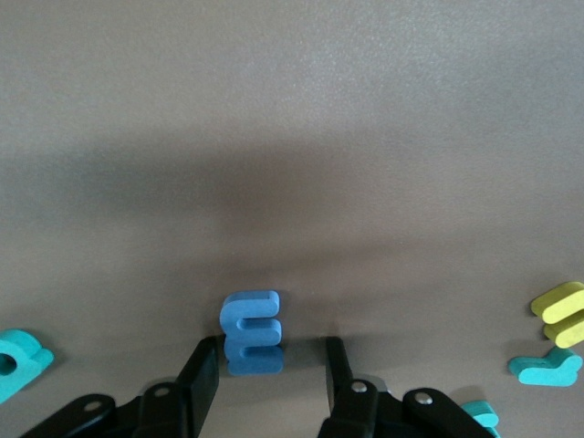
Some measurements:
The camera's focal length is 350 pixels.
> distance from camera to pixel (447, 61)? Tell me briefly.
The distance from the camera to pixel (447, 61) is 12.1cm.
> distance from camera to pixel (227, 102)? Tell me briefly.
The distance from the camera to pixel (227, 102) is 12.4cm.
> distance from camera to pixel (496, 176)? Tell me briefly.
The distance from the camera to pixel (496, 176) is 13.3cm.
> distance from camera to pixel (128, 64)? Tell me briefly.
The distance from the camera to pixel (128, 64) is 12.0cm.
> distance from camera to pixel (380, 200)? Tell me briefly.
The distance from the camera to pixel (380, 200) is 13.5cm.
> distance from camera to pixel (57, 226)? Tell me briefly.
The distance from the camera to pixel (57, 226) is 13.7cm.
